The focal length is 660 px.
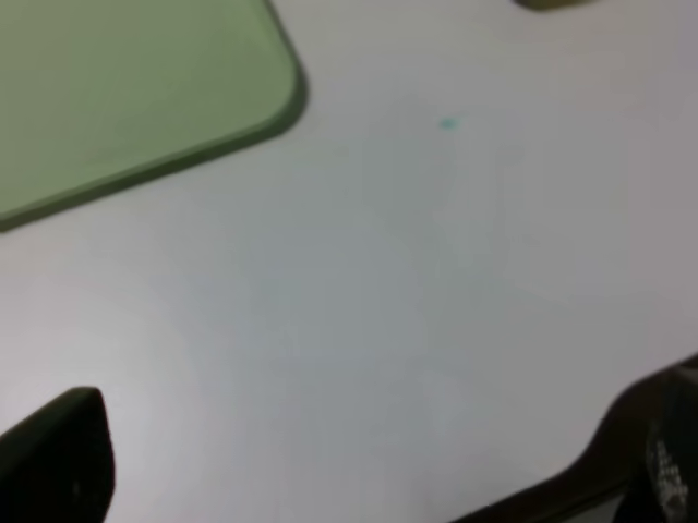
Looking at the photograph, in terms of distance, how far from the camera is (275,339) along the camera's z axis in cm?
34.3

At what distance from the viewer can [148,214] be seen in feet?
1.195

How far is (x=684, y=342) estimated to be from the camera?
0.337m

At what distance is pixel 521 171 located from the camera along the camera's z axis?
367mm

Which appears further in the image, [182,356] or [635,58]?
[635,58]

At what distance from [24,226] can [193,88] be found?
120mm

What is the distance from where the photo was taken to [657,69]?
384 mm

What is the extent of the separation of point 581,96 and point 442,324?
0.156 m

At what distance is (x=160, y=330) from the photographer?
345 mm

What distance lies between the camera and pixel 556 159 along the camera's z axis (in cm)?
36.9

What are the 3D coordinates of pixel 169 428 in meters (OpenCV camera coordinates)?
(-0.088, 0.085, 0.330)

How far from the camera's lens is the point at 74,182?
368mm

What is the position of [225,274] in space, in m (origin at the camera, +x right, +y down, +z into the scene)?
(-0.065, 0.009, 0.354)

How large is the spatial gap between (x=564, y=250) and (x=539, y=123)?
75 mm

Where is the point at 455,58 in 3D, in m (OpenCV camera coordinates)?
(0.063, -0.117, 0.389)

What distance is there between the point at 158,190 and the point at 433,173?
15.2 centimetres

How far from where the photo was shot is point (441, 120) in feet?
1.239

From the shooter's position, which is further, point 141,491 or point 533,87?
point 533,87

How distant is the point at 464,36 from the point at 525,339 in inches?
7.16

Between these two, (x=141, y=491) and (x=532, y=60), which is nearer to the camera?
(x=141, y=491)

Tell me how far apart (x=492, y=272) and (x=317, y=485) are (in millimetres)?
139
